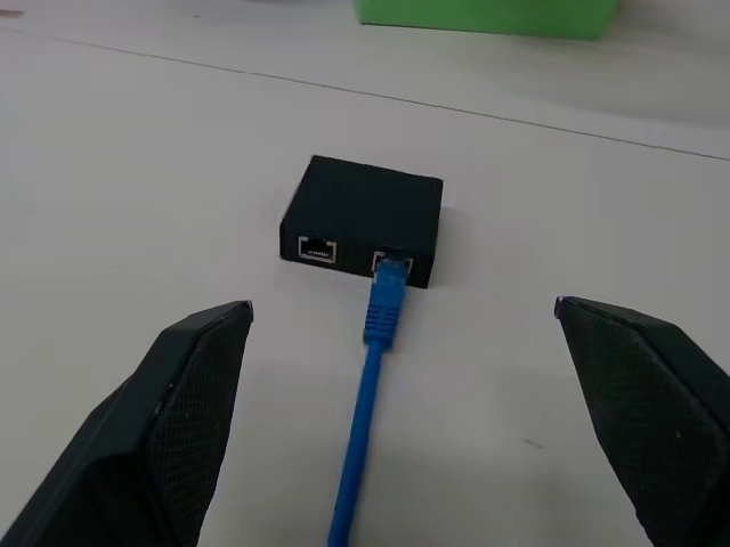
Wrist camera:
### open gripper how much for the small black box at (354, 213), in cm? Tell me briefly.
The real width of the small black box at (354, 213) is roughly 5.4 centimeters.

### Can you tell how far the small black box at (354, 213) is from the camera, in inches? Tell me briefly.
Looking through the camera, the small black box at (354, 213) is about 6.4 inches away.

